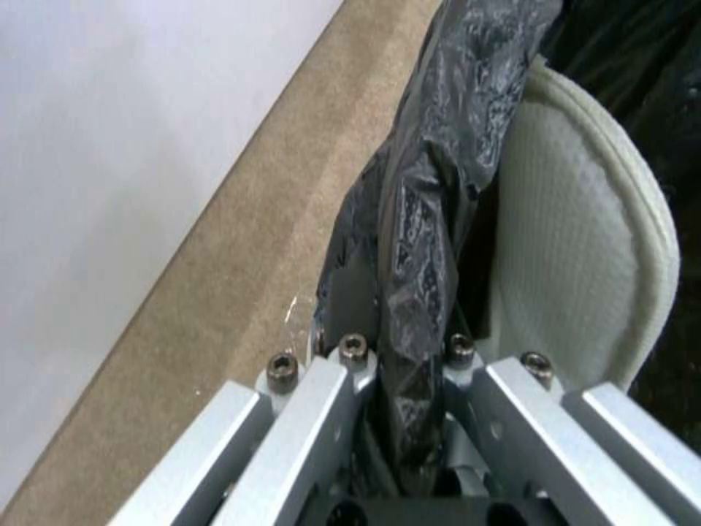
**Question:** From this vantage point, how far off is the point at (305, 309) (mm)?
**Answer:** around 545 mm

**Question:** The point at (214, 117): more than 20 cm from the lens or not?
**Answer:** yes

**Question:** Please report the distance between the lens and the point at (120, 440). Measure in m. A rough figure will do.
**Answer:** around 0.44 m

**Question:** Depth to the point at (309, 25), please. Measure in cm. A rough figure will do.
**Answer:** around 73 cm

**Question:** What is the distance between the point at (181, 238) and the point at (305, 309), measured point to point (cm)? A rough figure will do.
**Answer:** around 20 cm

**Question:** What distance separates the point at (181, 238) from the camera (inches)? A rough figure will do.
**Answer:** around 21 in

